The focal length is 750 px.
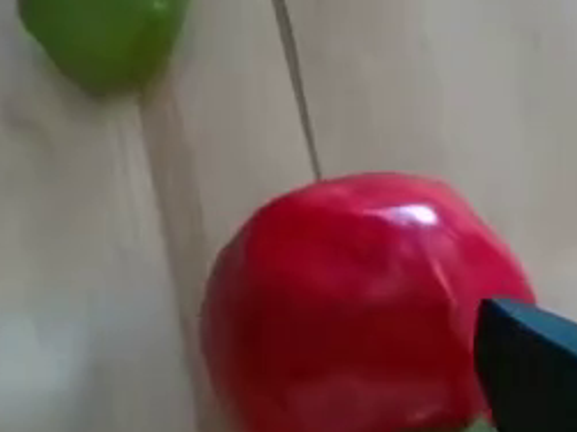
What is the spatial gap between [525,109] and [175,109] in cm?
9.9

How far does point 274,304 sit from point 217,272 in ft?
0.066

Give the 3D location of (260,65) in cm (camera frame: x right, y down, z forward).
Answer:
(-0.8, -4.2, 21.2)

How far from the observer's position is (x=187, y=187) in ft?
0.655

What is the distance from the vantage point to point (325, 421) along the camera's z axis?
13.8 centimetres

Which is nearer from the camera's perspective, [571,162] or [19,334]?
[19,334]

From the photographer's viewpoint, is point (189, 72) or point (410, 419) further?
point (189, 72)

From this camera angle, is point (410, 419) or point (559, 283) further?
point (559, 283)

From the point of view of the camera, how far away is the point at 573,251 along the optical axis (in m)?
0.216

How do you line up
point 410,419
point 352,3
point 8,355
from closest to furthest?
point 410,419, point 8,355, point 352,3

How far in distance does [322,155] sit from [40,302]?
0.281ft

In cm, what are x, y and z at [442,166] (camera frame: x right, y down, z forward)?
(4.1, -1.4, 21.5)

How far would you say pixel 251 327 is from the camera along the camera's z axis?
14.1 centimetres

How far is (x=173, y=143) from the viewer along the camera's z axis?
20.2cm

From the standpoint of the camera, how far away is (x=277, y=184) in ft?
0.672

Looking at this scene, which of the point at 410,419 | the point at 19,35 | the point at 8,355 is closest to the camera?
the point at 410,419

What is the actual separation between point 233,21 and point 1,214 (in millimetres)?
85

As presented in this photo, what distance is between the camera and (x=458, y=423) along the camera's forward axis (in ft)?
0.462

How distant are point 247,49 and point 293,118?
0.024 metres

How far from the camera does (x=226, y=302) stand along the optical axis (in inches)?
5.83

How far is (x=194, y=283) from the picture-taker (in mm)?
194

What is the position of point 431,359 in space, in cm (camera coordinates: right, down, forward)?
(2.4, 2.5, 13.6)

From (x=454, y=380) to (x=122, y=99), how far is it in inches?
4.55
